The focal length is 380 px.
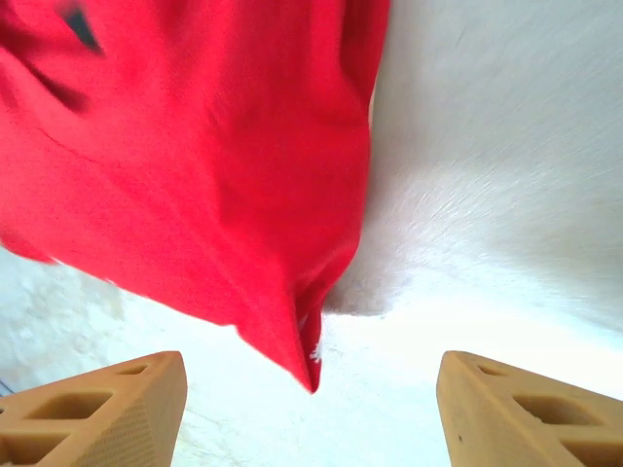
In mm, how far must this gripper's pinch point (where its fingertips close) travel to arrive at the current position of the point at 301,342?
35

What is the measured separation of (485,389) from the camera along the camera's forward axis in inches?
2.82

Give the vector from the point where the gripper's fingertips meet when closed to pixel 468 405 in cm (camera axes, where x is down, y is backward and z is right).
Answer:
(0.2, 1.6, 3.2)

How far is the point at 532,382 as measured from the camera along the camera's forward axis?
0.074m

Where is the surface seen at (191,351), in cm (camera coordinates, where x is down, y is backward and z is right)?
(7.5, -23.7, -7.3)

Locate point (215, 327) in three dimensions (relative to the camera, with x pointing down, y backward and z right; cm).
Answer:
(5.4, -21.6, -5.3)

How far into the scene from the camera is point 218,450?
245 mm

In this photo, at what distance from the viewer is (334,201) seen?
126 mm

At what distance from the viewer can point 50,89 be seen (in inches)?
6.51

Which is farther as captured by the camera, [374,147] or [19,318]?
[19,318]

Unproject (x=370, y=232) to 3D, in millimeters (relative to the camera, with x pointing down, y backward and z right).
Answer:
(0, -144, 23)

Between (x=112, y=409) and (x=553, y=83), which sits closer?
(x=112, y=409)

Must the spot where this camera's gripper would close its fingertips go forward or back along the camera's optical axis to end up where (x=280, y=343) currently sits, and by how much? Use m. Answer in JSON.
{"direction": "forward", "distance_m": 0.039}

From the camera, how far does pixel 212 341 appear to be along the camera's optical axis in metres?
0.221

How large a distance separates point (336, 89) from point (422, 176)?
40 millimetres

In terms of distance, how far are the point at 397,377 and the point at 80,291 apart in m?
0.279

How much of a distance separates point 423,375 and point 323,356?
0.152 ft

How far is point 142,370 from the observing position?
0.263 feet

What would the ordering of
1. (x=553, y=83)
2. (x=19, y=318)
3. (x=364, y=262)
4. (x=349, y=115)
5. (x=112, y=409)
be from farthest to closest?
(x=19, y=318)
(x=364, y=262)
(x=349, y=115)
(x=553, y=83)
(x=112, y=409)

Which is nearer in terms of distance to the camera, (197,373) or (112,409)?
(112,409)

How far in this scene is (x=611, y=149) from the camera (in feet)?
0.320

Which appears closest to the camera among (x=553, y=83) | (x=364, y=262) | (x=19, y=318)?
(x=553, y=83)

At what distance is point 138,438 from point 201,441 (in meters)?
0.214

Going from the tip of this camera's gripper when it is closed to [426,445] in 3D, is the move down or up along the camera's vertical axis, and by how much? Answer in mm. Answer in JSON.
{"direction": "down", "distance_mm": 51}

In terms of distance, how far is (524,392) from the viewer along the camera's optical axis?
7.1 cm

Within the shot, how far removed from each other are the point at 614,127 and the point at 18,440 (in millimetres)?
141

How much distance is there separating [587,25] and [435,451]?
150 mm
